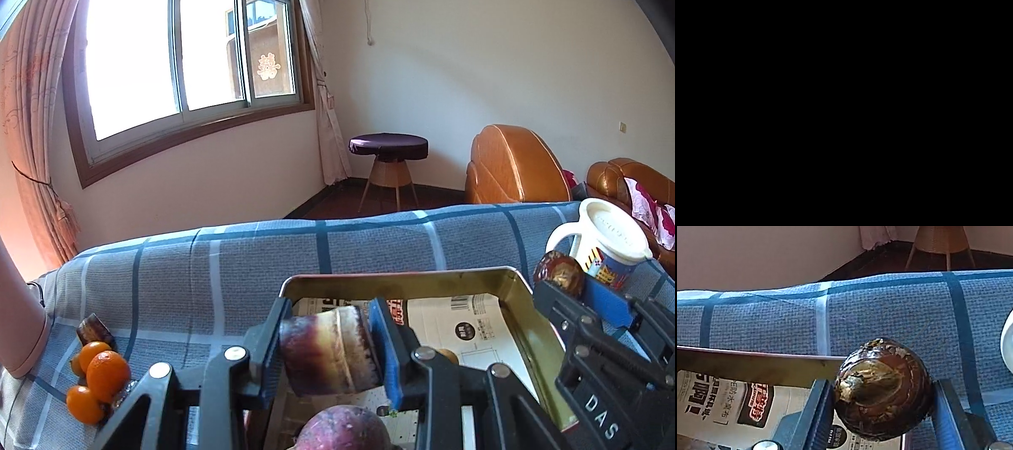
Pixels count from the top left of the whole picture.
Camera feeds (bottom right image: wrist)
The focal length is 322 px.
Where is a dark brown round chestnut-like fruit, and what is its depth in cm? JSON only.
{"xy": [884, 394], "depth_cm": 10.9}
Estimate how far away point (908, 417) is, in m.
0.108
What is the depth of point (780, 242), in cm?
167.5
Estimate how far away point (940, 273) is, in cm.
26.7
